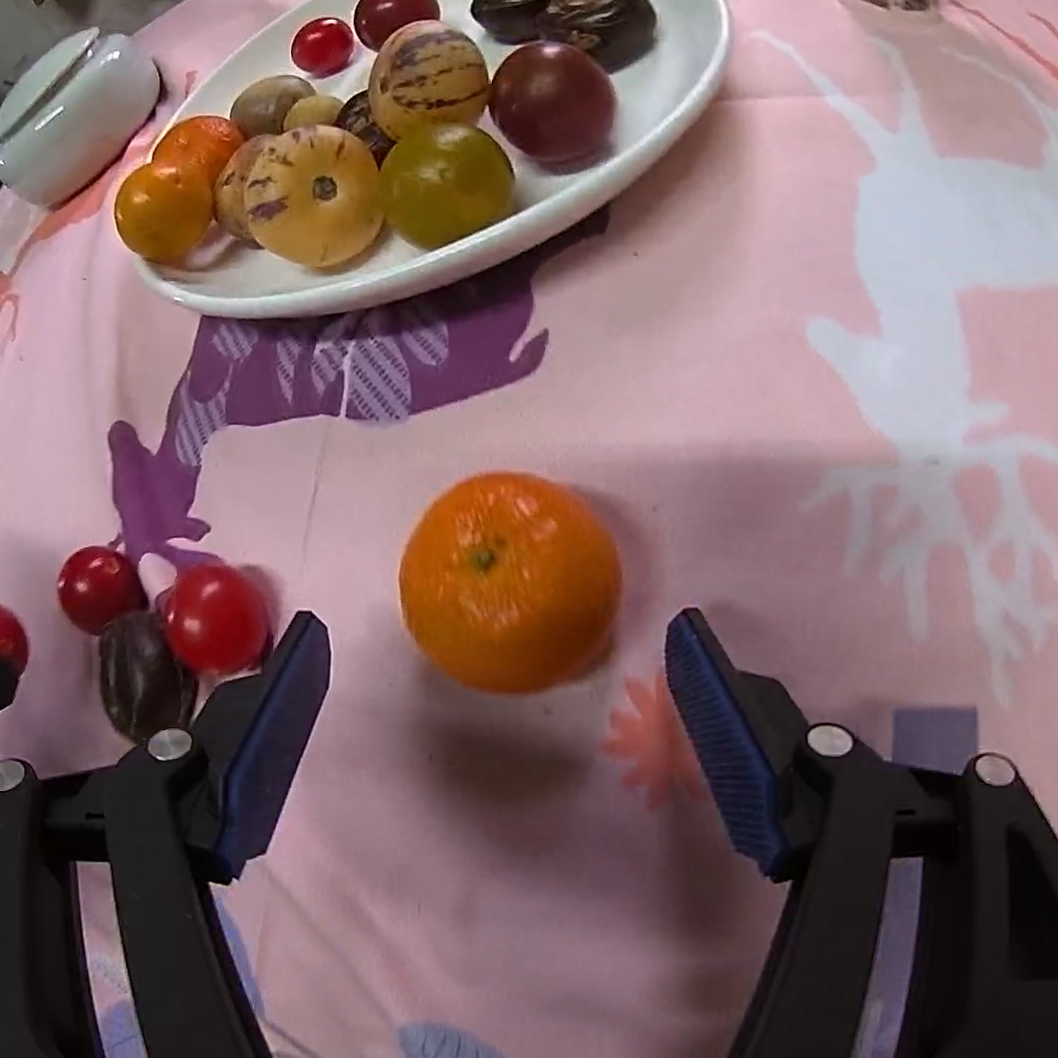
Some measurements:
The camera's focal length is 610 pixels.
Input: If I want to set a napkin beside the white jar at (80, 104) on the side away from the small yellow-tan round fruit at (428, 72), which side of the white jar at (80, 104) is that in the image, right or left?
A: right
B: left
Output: B
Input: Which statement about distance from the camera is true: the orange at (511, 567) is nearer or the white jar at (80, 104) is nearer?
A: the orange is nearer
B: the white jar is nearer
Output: A
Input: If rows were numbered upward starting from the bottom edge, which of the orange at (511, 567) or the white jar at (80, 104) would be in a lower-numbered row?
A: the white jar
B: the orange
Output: B
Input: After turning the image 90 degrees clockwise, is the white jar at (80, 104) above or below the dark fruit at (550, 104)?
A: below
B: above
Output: B
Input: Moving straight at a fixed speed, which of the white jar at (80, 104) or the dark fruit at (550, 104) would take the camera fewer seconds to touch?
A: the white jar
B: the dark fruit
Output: B
